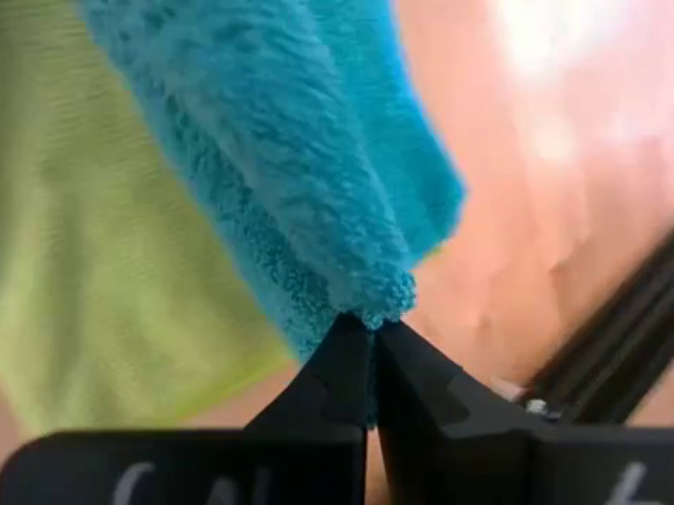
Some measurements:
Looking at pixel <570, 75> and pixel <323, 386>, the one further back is pixel <570, 75>.
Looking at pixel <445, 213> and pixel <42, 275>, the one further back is pixel <445, 213>.
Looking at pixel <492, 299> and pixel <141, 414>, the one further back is pixel <492, 299>.
